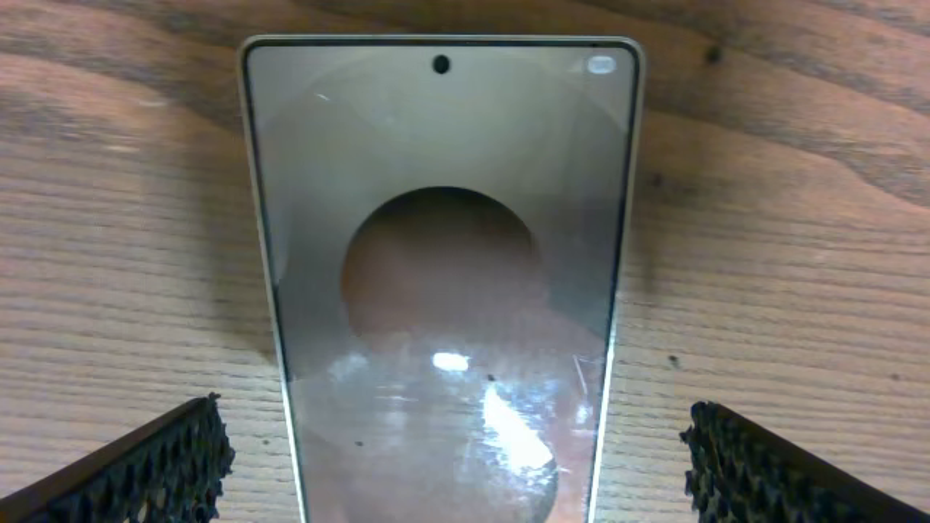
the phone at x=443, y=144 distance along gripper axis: 2.7 cm
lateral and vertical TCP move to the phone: left: 0.4 cm and up: 5.1 cm
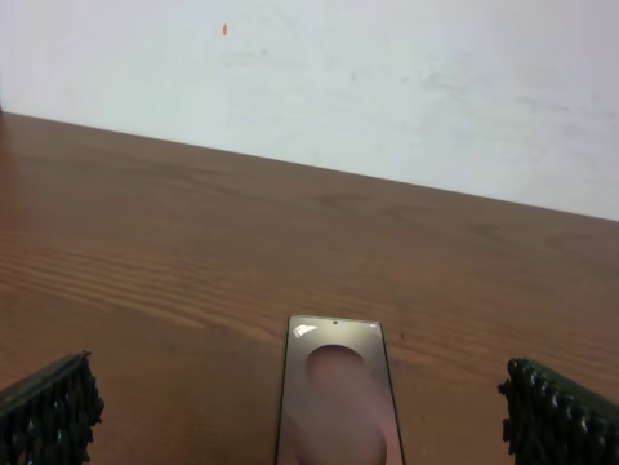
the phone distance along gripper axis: 13.0 cm
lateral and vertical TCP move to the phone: right: 1.9 cm and down: 15.7 cm
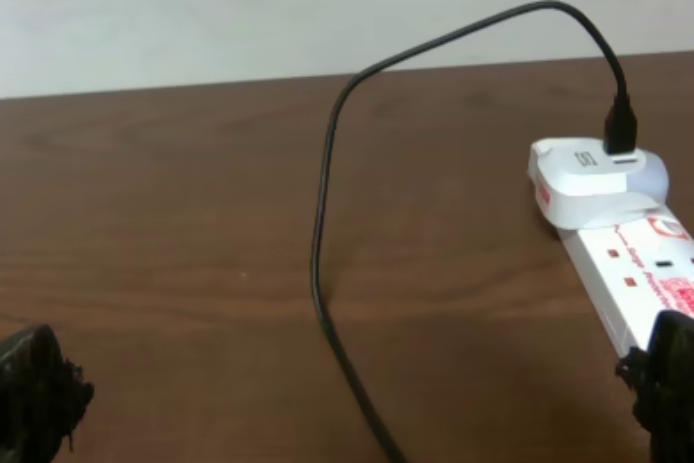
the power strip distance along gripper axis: 17.8 cm
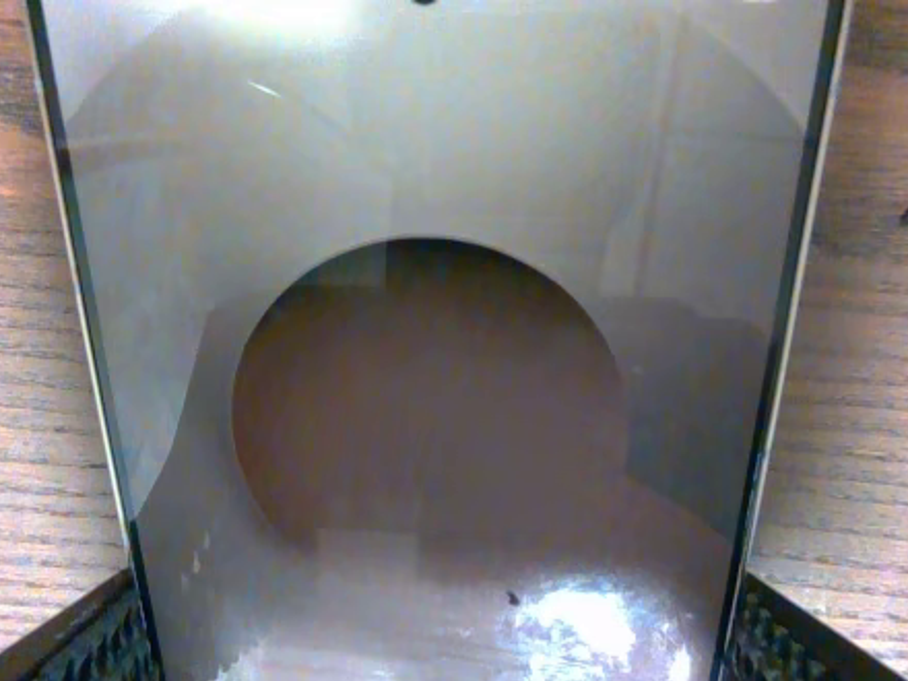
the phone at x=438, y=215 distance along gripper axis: 0.5 cm
